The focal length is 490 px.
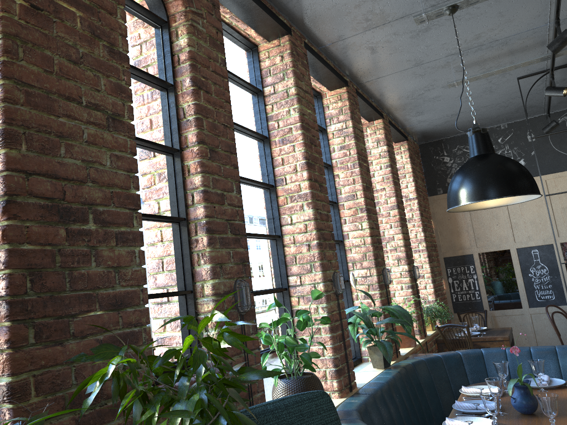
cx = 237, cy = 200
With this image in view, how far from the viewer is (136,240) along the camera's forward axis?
167 cm

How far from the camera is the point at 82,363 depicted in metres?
1.38

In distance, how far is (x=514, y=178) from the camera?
277 cm

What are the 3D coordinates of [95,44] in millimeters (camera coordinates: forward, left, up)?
(1677, 488, 534)

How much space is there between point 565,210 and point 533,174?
579 mm

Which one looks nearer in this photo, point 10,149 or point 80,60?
point 10,149

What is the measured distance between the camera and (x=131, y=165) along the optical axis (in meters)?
1.72

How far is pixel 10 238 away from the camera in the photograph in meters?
1.27

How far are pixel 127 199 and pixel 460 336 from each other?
16.4 feet

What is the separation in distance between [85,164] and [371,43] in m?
3.01

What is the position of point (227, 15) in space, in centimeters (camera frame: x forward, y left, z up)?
(304, 6, 115)

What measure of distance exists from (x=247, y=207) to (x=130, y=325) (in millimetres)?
1511

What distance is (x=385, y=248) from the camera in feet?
17.3

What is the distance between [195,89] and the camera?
218 centimetres

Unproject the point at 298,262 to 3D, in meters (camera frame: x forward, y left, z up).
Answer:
(3.14, -0.40, -0.40)

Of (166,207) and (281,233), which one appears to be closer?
(166,207)

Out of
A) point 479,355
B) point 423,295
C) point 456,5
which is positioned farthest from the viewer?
point 423,295

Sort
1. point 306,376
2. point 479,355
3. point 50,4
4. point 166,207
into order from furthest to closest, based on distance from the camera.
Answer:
1. point 479,355
2. point 306,376
3. point 166,207
4. point 50,4

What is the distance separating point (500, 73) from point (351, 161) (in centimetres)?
192

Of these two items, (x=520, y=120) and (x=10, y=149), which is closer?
(x=10, y=149)

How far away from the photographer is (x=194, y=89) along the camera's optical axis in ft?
7.15

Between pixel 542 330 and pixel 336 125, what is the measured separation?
413cm

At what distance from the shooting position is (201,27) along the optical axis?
232cm
